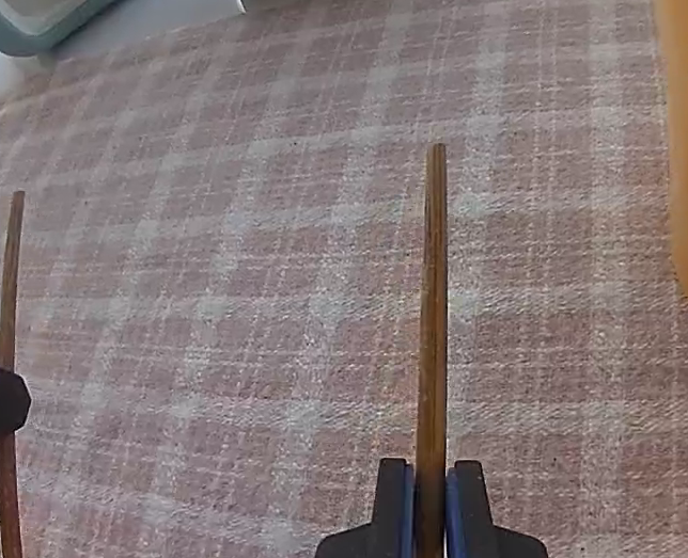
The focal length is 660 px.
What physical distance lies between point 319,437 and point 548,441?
0.072m

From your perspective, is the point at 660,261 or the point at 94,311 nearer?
the point at 660,261

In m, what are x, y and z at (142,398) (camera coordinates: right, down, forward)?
(-0.077, 0.045, 0.239)

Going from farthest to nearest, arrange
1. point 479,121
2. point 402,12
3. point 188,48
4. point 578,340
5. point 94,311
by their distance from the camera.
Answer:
point 188,48 → point 402,12 → point 94,311 → point 479,121 → point 578,340

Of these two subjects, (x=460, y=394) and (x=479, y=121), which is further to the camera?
(x=479, y=121)

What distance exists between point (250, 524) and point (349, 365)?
62 mm

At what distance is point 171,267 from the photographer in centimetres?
26.7

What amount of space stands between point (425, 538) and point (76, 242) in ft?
0.807

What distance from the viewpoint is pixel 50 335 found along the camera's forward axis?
0.277 m

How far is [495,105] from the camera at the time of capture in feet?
0.817

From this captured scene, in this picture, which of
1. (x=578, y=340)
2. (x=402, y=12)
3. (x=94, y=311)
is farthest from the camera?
(x=402, y=12)

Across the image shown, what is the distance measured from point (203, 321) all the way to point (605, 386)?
0.147m

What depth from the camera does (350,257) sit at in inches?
9.30

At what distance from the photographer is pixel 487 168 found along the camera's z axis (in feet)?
0.770

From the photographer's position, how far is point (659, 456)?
0.535 feet

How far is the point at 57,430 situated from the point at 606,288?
217 millimetres

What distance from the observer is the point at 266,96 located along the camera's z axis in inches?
11.91

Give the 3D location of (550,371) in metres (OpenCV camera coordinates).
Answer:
(0.062, 0.028, 0.188)

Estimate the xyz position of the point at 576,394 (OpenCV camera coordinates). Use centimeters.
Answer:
(6.8, 3.4, 18.2)

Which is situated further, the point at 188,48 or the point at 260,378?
the point at 188,48

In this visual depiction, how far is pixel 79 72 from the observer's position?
0.393 metres

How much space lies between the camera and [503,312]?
0.669ft
